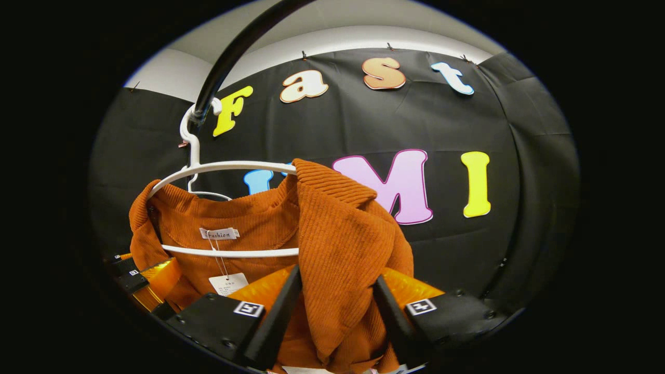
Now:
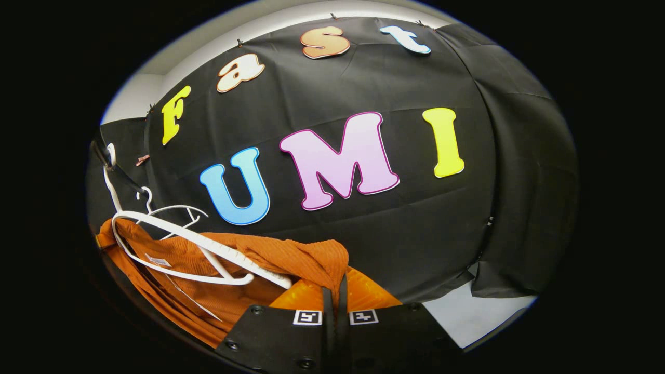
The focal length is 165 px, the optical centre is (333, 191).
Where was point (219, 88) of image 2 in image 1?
[282, 97]
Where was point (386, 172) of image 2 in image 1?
[422, 207]
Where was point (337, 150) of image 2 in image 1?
[384, 180]
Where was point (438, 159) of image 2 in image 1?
[468, 200]
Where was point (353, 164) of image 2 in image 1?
[395, 195]
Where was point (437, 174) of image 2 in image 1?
[466, 214]
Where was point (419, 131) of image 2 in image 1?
[455, 171]
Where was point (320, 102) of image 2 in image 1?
[376, 132]
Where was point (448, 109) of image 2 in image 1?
[483, 153]
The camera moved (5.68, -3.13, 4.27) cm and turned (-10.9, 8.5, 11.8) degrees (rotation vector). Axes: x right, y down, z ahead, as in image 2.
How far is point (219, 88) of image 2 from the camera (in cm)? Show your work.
Match in image 1: (282, 97)
Lens distortion: too large to triangulate
Estimated depth ≈ 44.7 cm
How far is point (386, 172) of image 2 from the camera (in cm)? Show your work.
Match in image 1: (422, 207)
Lens distortion: too large to triangulate
Estimated depth ≈ 53.0 cm
